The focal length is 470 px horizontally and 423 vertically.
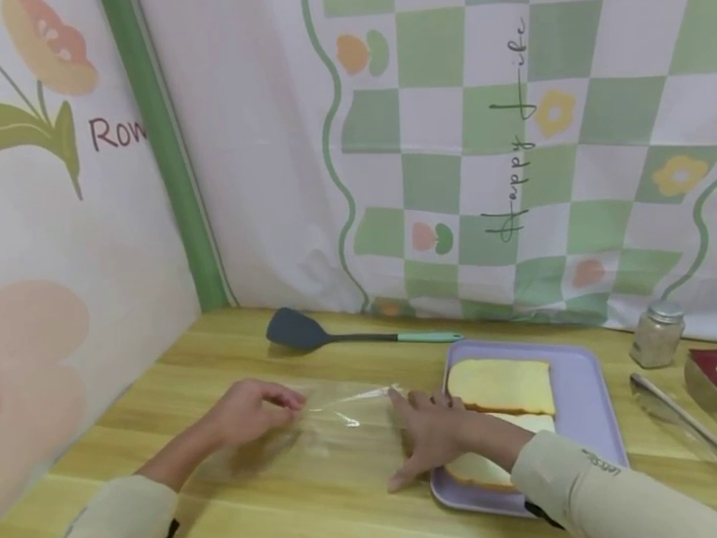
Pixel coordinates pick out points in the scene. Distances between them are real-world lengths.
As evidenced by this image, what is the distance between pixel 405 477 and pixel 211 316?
517 mm

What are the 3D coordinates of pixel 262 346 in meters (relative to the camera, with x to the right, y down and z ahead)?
(-0.163, 0.146, 0.796)

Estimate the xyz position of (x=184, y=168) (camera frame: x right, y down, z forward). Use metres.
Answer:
(-0.268, -0.173, 0.757)

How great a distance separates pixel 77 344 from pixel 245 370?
0.236 metres

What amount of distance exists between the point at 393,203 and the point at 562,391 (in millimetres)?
374

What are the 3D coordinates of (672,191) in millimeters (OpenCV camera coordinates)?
(413, -114, 594)

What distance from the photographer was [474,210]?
627mm

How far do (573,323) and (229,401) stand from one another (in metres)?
0.564

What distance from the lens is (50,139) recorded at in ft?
1.820

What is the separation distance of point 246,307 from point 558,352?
564 mm

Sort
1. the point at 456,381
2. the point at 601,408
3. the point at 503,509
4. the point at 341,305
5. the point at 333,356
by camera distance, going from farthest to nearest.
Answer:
1. the point at 341,305
2. the point at 333,356
3. the point at 456,381
4. the point at 601,408
5. the point at 503,509

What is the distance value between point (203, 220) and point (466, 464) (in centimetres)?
58.9

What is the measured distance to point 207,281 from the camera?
864mm

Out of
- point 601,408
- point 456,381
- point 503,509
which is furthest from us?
point 456,381

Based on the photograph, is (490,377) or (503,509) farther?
(490,377)

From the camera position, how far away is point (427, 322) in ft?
2.664

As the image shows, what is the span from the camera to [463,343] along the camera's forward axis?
0.726m

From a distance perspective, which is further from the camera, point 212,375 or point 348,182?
point 212,375

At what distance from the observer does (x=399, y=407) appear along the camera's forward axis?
1.808 ft

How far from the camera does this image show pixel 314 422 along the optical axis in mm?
622

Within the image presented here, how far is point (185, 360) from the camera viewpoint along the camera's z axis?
77.2cm

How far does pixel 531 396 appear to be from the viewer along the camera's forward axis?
599 millimetres

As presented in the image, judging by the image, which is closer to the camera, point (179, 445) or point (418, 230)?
point (179, 445)
